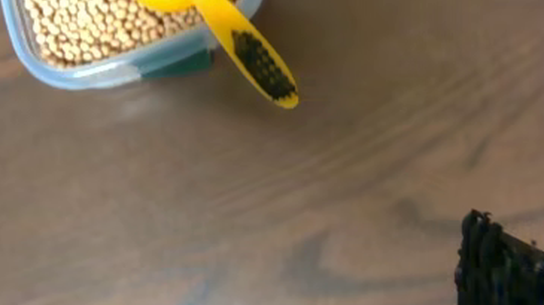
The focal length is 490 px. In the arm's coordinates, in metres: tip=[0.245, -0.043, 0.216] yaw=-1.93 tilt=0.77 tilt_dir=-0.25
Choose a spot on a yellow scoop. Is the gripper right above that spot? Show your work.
Yellow scoop: pixel (209, 3)
Spot straight below the gripper: (240, 276)
Offset right in the picture ≈ -0.013 m
Offset up in the picture ≈ 0.149 m
Picture right, in the arm's axes = (cos(yaw), sin(yaw)) = (cos(-1.93), sin(-1.93)) = (-0.352, -0.936)
Picture up, in the arm's axes = (-sin(yaw), cos(yaw)) = (0.936, -0.352)
Move = offset right × picture right + offset up × picture up = -0.013 × (-0.352, -0.936) + 0.149 × (0.936, -0.352) = (0.144, -0.040) m
Goal = tip + move = (0.245, -0.043) + (0.144, -0.040) = (0.389, -0.083) m
Distance to move = √(0.144² + (-0.040)²) = 0.149 m
Lined up (within 0.02 m)? 0.149 ≥ 0.02, so no
